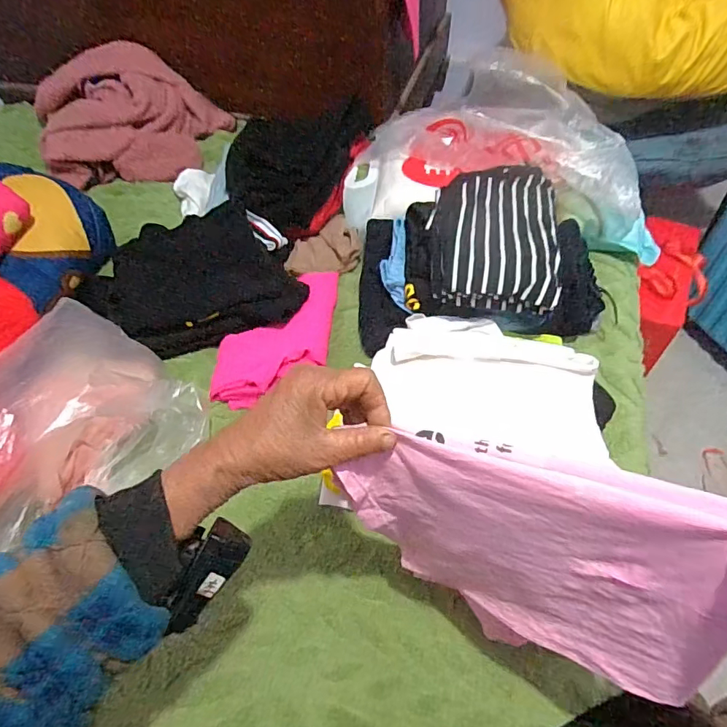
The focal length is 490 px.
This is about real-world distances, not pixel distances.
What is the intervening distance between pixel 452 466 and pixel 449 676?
0.955 feet

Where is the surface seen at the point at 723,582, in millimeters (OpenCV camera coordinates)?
(199, 121, 268)

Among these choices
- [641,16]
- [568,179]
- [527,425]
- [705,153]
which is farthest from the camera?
[705,153]

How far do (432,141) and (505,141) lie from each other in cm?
12.4

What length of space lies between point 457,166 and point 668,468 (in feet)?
2.608

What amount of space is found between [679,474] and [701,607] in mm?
909

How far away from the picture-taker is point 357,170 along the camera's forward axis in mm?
913

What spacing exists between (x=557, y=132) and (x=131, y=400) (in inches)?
29.42

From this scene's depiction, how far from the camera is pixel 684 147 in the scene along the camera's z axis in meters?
1.016

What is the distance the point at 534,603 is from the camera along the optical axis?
0.371 meters

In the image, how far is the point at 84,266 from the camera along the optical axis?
76.6 centimetres

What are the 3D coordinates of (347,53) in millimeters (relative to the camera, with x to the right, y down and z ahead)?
(-32, -612, 960)

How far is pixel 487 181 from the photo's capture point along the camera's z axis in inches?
26.06

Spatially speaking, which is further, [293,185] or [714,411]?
[714,411]

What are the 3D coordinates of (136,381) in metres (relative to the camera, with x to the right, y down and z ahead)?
(-0.261, 0.021, 0.559)

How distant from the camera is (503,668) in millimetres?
477

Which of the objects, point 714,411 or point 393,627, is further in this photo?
point 714,411

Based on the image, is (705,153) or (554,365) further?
(705,153)

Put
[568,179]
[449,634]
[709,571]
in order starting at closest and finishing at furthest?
1. [709,571]
2. [449,634]
3. [568,179]

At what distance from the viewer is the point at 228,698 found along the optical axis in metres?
0.468

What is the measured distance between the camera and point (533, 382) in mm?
573

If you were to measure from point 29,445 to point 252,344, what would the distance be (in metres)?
0.299

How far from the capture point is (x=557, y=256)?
59.7 cm
